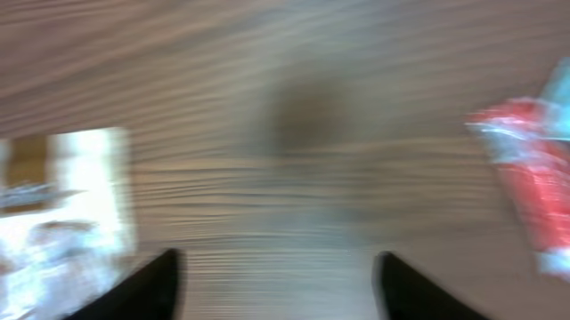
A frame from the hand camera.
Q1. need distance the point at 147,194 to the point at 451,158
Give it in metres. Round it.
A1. 0.25 m

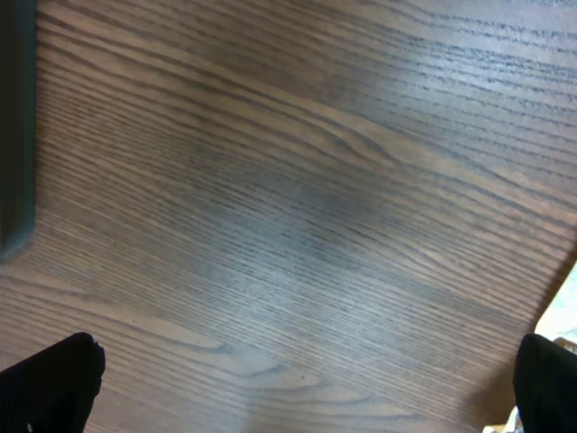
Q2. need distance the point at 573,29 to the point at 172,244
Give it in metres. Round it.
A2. 0.22 m

